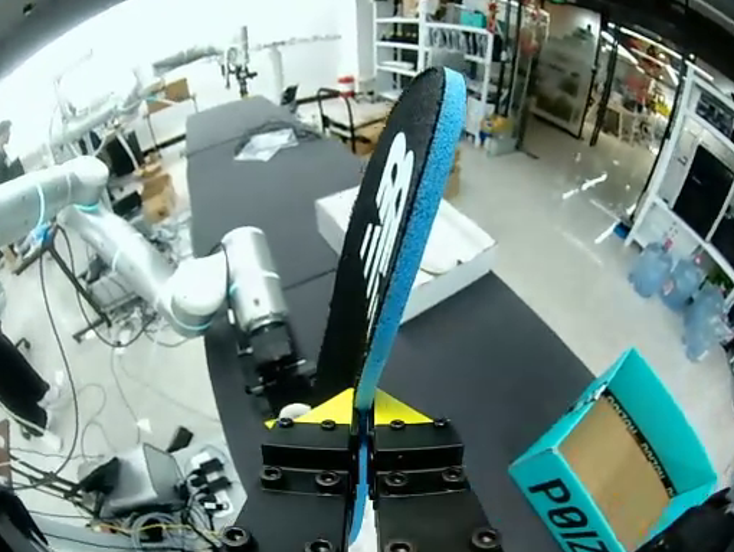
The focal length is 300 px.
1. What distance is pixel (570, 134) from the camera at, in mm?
4055 mm
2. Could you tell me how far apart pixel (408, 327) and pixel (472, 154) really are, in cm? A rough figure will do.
305 cm
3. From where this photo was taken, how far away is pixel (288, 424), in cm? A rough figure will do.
8 cm
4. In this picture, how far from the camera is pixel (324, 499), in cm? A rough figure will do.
6 cm
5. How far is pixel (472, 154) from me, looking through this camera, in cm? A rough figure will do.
307 cm
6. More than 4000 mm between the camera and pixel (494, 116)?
no
